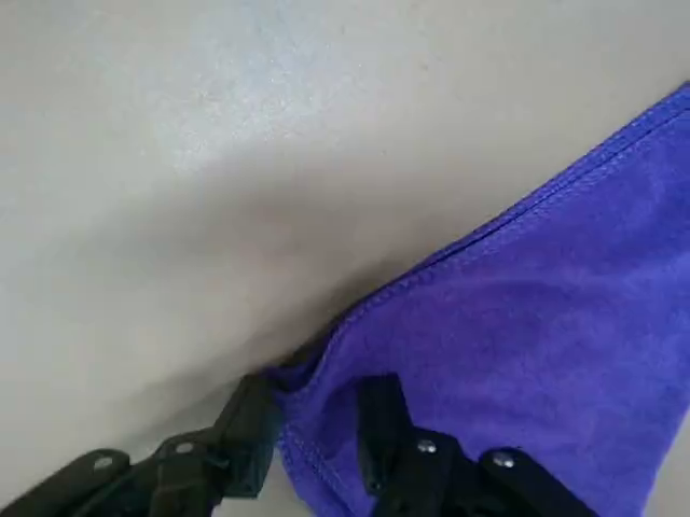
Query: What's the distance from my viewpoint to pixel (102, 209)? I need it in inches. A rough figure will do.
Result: approximately 6 in
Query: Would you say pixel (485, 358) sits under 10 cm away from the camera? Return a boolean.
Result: false
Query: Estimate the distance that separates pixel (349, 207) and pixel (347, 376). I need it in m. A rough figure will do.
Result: approximately 0.07 m
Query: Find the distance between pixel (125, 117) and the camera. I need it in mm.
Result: approximately 142 mm
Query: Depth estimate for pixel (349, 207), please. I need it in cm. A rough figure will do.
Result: approximately 16 cm
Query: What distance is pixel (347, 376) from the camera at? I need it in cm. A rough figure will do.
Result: approximately 17 cm
